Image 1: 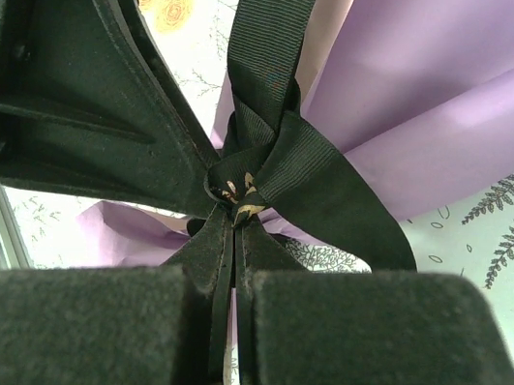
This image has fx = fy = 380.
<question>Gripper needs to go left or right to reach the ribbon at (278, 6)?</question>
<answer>right</answer>
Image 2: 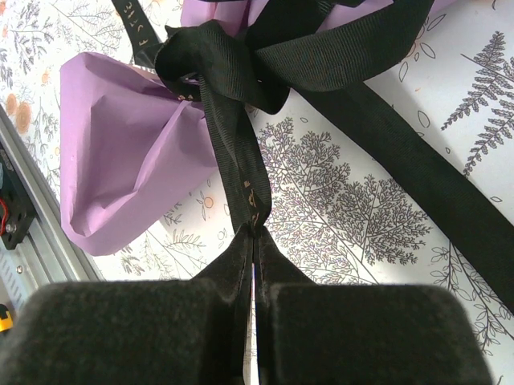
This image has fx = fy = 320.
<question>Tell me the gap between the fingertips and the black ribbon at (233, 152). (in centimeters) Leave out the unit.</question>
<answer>3.8</answer>
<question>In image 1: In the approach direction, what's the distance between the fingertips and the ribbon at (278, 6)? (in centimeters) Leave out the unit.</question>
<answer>2.2</answer>
